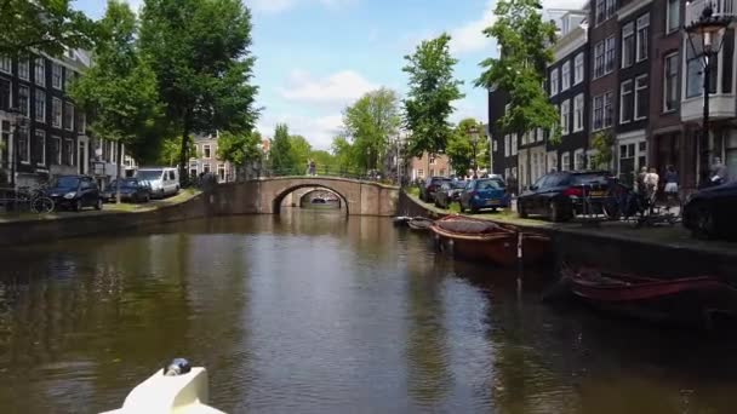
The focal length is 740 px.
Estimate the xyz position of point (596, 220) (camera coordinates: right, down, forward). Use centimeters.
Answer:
(549, 33, 1769)

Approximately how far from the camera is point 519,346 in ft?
31.7

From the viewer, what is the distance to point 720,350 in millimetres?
9414

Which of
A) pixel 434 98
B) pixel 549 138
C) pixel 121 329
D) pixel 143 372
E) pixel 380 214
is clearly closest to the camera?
pixel 143 372

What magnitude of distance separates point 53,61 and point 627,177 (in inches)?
1417

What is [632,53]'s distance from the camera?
3272 cm

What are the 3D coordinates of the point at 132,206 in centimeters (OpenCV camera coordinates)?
(-1107, -3, 3459)

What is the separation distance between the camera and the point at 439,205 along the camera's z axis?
37000 millimetres

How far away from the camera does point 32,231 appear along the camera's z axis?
22969mm

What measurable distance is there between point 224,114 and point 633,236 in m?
34.5

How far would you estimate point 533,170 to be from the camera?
49.3 metres

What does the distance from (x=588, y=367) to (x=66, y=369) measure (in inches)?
234

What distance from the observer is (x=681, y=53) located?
89.6 ft

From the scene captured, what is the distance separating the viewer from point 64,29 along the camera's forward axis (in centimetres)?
2109

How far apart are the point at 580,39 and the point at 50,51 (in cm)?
2775

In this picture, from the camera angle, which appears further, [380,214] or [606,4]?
[380,214]

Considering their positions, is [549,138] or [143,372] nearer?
[143,372]

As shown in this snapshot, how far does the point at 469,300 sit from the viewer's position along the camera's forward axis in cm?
1371

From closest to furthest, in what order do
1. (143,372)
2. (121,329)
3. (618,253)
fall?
(143,372) → (121,329) → (618,253)

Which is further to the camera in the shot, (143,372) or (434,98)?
(434,98)

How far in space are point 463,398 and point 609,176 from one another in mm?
13925

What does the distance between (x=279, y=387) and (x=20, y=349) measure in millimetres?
3793

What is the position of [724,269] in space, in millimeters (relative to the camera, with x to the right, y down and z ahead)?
(5068, 889, 10492)
